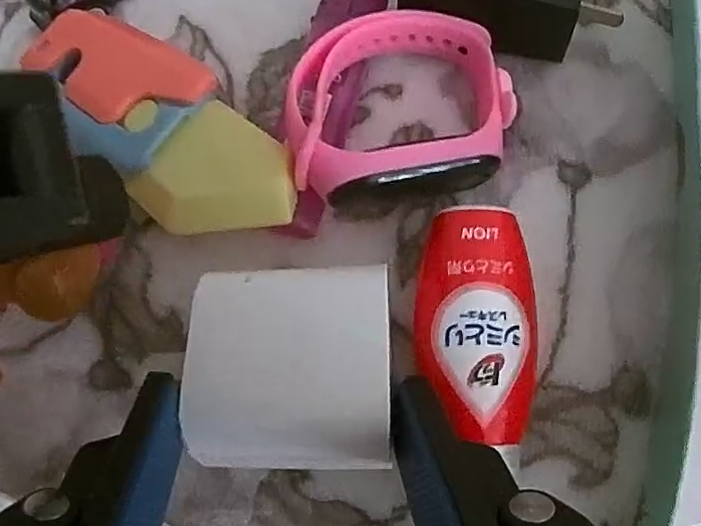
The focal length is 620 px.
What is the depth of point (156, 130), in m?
0.158
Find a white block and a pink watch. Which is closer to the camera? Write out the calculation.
White block: pixel (291, 368), depth ≈ 12.2 cm
Pink watch: pixel (402, 117), depth ≈ 16.9 cm
Comparison: 12.2 < 16.9
Answer: white block
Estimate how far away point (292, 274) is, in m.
0.131
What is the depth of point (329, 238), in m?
0.160
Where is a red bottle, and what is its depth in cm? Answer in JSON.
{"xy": [472, 323], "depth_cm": 12.4}
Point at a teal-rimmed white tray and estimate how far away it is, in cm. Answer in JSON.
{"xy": [688, 81], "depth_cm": 13.1}
